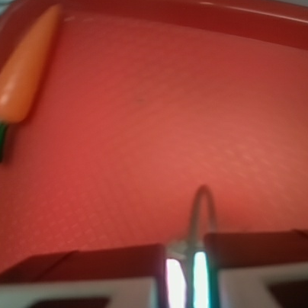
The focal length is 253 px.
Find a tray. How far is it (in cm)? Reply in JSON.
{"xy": [223, 120], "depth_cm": 15.9}
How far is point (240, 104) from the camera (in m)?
0.16
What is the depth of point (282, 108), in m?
0.15
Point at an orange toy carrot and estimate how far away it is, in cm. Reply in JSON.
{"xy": [21, 74], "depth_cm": 16.8}
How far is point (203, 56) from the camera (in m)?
0.16
